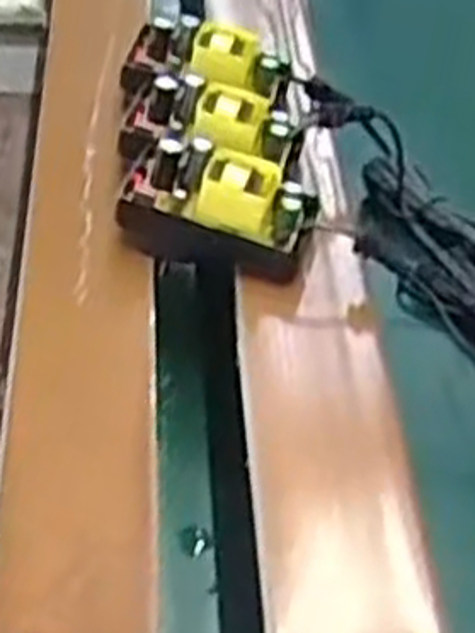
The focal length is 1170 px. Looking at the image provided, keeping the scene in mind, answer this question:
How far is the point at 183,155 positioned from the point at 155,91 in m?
0.052

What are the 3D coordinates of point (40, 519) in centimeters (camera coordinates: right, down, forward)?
(-5.7, 5.9, 33.6)

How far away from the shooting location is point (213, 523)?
414 millimetres

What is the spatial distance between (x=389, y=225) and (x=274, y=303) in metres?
0.131

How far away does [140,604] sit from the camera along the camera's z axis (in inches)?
12.65

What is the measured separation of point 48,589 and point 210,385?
5.47 inches

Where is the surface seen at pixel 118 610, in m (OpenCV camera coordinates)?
(-0.033, 0.080, 0.319)

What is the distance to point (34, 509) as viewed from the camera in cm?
33.8

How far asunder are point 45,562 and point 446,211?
0.922 feet

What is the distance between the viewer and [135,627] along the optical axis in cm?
31.6

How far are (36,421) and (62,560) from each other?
5.0cm

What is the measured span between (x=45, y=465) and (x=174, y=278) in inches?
4.51

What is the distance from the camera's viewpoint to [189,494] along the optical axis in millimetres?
420

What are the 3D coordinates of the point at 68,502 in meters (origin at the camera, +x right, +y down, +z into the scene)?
(-0.050, 0.055, 0.342)

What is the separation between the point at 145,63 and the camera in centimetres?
50.3

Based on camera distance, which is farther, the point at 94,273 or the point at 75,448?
the point at 94,273

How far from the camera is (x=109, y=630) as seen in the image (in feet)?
1.033

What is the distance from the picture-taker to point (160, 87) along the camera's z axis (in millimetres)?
471

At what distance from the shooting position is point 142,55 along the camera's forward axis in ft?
1.663
